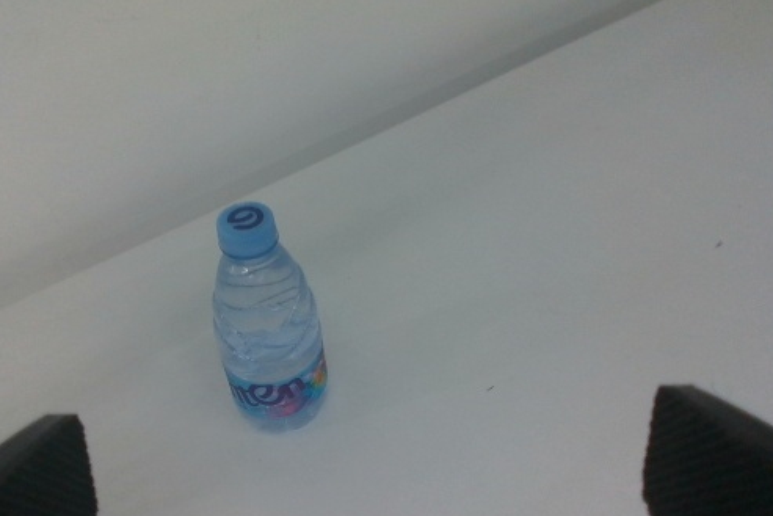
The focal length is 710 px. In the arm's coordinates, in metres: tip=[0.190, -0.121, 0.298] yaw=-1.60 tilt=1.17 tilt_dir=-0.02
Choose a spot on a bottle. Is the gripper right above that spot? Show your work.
Bottle: pixel (268, 336)
Spot straight below the gripper: below the picture
Gap right in the picture ≈ -0.053 m
Gap up in the picture ≈ 0.203 m
Picture right, in the arm's axes = (cos(yaw), sin(yaw)) = (cos(-1.60), sin(-1.60)) = (-0.029, -1.000)
Picture up, in the arm's axes = (-sin(yaw), cos(yaw)) = (1.000, -0.029)
Move = gap right × picture right + gap up × picture up = -0.053 × (-0.029, -1.000) + 0.203 × (1.000, -0.029) = (0.205, 0.047) m
Goal = tip + move = (0.190, -0.121) + (0.205, 0.047) = (0.395, -0.074) m
Length of the move = √(0.205² + 0.047²) = 0.210 m
Lined up (within 0.02 m)? 0.210 ≥ 0.02, so no
